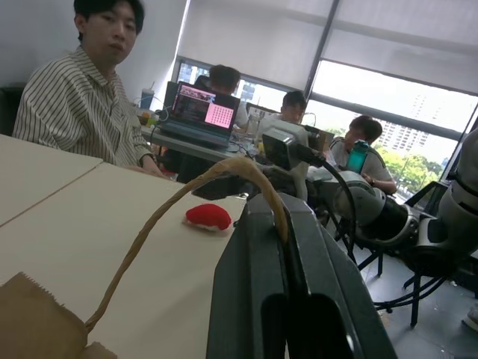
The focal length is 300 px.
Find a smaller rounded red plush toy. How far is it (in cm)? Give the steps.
Position in the image: (208, 215)
Edges: (185, 212), (231, 220)
Size in pixels = √((231 − 185)² + (220 − 212)²) = 47 px
Actual size ≈ 8.6 cm
Distance from the camera = focal length × actual size ÷ size in pixels = 300 × 8.6 ÷ 47 = 54.9 cm
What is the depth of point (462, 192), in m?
0.322
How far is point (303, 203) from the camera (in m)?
0.082
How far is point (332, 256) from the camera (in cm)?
6.5
